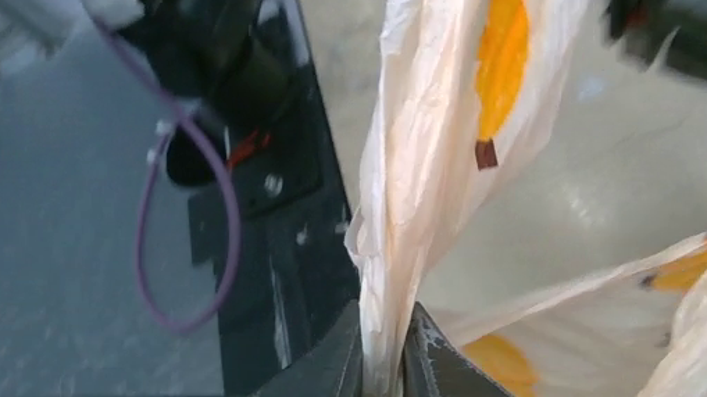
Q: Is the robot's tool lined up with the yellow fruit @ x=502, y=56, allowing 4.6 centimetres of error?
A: No
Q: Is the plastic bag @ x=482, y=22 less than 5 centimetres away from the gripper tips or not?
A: No
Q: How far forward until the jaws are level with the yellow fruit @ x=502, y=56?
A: 0.8 inches
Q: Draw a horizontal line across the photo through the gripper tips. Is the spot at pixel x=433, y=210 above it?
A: Yes
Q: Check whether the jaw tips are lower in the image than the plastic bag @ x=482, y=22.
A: Yes
